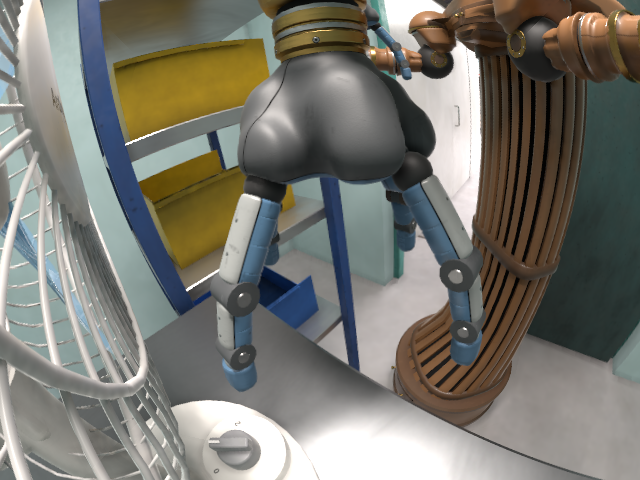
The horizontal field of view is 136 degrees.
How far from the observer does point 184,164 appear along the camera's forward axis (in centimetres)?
72.7

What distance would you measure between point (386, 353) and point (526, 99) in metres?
1.456

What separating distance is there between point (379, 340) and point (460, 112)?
2891mm

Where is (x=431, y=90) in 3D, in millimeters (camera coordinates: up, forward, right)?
(1374, 2062, 1025)

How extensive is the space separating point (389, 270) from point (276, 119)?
1.958 metres

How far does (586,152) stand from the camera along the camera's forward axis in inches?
28.06

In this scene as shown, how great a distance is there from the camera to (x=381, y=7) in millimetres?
1093

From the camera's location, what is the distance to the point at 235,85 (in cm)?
43.3

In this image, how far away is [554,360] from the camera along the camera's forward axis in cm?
108.0

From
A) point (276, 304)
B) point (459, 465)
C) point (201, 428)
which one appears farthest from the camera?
point (276, 304)

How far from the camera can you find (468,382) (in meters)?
0.859

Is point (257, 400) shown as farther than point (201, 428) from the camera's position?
Yes

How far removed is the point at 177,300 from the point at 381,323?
5.056 ft

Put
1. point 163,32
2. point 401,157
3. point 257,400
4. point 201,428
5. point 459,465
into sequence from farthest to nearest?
point 163,32 > point 257,400 > point 201,428 > point 459,465 > point 401,157

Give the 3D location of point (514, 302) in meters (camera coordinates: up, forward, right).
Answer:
(-0.198, 0.682, 0.617)

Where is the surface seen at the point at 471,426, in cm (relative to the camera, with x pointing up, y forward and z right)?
(-92.9, 96.3, 75.5)

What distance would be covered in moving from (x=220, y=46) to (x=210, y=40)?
28.4cm

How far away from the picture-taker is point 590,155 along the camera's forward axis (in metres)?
0.702

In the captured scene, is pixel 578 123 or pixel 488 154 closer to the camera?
pixel 578 123

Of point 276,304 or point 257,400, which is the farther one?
point 276,304

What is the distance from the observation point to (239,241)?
0.434 ft

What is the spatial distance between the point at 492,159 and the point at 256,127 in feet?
2.650

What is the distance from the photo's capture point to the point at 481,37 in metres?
0.427
